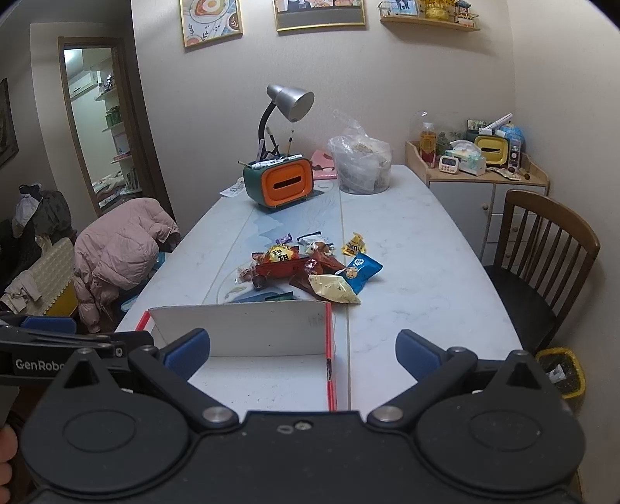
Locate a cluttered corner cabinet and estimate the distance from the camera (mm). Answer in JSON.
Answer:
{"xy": [480, 193], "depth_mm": 959}

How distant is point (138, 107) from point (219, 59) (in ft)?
6.04

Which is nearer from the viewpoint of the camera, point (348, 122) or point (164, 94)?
point (348, 122)

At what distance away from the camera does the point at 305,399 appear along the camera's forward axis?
36.8cm

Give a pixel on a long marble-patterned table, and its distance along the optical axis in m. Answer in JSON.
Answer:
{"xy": [406, 239], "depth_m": 0.677}

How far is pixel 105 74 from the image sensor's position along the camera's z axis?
2.17m

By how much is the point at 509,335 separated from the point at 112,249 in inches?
53.23

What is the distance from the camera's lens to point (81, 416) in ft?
0.14

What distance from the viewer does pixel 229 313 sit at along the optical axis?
0.40 meters

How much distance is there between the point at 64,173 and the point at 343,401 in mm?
2356

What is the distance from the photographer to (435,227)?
2.334 ft

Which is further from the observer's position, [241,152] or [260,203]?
[241,152]

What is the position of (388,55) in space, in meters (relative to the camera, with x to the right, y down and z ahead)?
(0.363, -0.911, 0.981)

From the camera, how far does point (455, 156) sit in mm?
980

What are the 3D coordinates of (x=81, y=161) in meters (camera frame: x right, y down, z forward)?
(-1.799, -0.829, 1.689)

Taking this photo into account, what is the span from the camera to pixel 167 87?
1124 mm

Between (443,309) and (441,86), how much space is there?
1.10 metres

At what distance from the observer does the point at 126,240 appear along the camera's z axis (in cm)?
106.0
